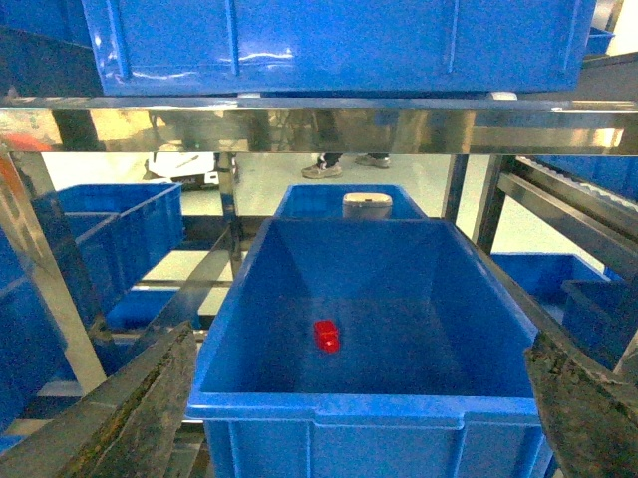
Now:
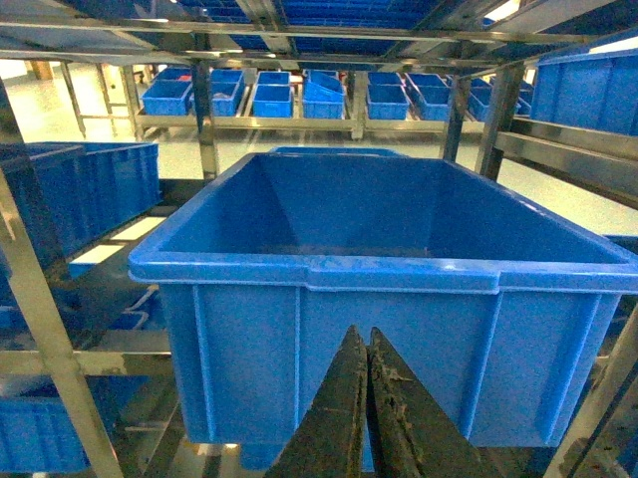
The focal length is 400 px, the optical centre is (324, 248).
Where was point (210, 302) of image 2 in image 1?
[242, 433]
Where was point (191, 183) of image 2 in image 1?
[212, 219]
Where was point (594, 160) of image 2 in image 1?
[583, 226]
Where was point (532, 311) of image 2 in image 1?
[491, 437]
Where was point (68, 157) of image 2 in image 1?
[105, 228]
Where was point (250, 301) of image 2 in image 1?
[272, 430]
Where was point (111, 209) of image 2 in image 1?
[142, 257]
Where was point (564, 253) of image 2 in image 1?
hidden
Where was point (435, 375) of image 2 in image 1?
out of view
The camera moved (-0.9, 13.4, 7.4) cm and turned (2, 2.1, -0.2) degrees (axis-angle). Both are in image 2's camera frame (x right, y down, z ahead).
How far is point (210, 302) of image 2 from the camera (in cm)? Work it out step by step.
Same point in image 1: (242, 433)
Lens distortion: small
Without the rotation = (242, 433) rotated by (-2, -2.1, 0.2) degrees = (224, 452)
Shift in y = 452 - 302 = 150 px
Pixels from centre = 452 - 248 = 204 px
Depth = (focal length × move down - pixels from centre × move ahead) / shift = (400 × 13.4 - 204 × 7.4) / 150 = (5360 - 1509.6) / 150 = 3850.4 / 150 = 25.7 cm
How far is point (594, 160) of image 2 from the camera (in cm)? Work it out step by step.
Same point in image 1: (583, 226)
Lens distortion: small
Without the rotation = (583, 226) rotated by (-2, -2.1, 0.2) degrees = (562, 241)
Shift in y = 241 - 160 = 81 px
Pixels from centre = 241 - 248 = -7 px
Depth = (focal length × move down - pixels from centre × move ahead) / shift = (400 × 13.4 - (-7) × 7.4) / 81 = (5360 - (-51.8)) / 81 = 5411.8 / 81 = 66.8 cm
